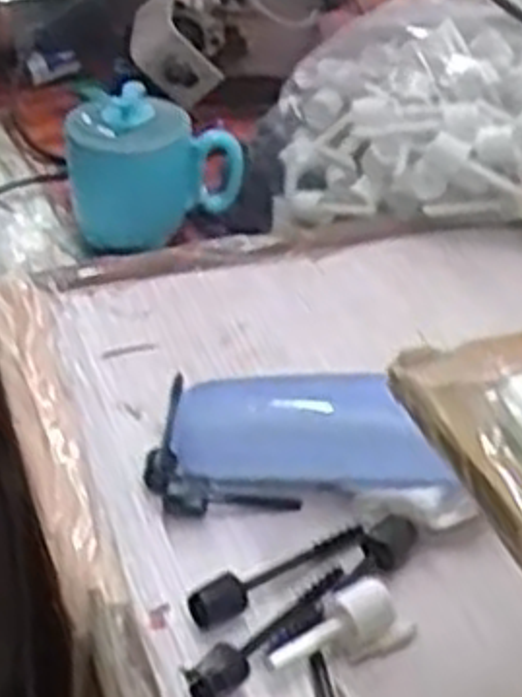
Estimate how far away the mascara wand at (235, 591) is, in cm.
52.5
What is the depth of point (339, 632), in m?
0.489
